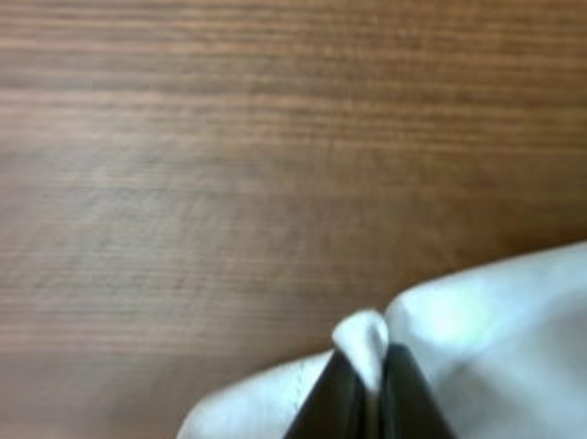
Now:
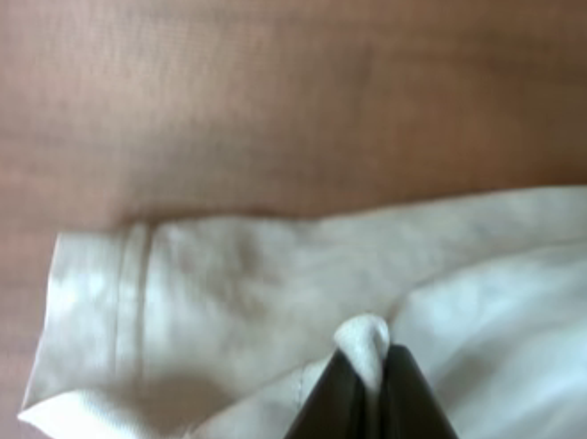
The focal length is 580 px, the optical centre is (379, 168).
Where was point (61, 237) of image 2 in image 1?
out of view
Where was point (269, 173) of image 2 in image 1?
out of view
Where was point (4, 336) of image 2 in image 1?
out of view
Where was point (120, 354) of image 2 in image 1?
out of view
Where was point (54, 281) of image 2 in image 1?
out of view
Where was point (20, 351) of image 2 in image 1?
out of view
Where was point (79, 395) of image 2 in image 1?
out of view
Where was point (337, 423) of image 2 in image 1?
on the gripper
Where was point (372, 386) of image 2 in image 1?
on the gripper
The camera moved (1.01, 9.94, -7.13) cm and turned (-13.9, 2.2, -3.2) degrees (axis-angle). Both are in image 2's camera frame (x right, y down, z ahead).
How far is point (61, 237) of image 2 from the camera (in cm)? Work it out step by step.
Same point in image 1: out of view, so can't triangulate
Estimated depth ≈ 20.9 cm
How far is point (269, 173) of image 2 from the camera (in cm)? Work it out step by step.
Same point in image 1: out of view, so can't triangulate
Estimated depth ≈ 21.0 cm
